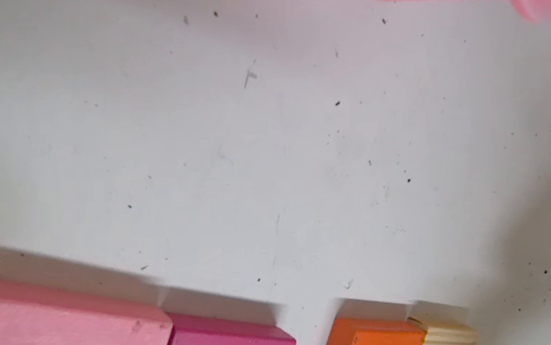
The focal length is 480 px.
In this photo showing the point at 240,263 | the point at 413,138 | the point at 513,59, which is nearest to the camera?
the point at 240,263

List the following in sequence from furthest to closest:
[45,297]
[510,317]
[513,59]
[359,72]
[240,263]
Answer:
[510,317] → [513,59] → [359,72] → [240,263] → [45,297]

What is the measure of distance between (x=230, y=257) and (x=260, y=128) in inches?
1.85

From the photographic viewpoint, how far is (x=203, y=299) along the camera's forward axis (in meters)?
0.178

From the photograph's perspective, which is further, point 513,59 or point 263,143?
point 513,59

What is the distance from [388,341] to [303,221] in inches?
3.26

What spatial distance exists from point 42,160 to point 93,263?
3.4 centimetres

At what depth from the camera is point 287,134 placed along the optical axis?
189mm

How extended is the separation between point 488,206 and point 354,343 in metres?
0.130

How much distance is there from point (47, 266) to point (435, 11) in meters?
0.188

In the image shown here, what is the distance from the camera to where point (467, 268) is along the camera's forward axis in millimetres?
293

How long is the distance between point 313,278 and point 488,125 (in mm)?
135

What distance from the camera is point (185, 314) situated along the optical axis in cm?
17.4

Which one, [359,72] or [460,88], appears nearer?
[359,72]

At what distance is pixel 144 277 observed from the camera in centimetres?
16.2

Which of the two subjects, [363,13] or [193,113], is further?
[363,13]

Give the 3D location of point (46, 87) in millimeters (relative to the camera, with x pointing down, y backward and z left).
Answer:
(-21, -136, 63)

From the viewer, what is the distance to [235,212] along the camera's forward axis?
181 mm

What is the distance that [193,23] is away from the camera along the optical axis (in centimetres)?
15.9

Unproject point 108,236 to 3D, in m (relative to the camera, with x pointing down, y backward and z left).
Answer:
(0.020, -0.152, 0.054)

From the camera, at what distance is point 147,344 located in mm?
150

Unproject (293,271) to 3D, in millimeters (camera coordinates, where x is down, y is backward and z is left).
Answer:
(41, -204, -8)

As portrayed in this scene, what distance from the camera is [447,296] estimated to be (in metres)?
0.286
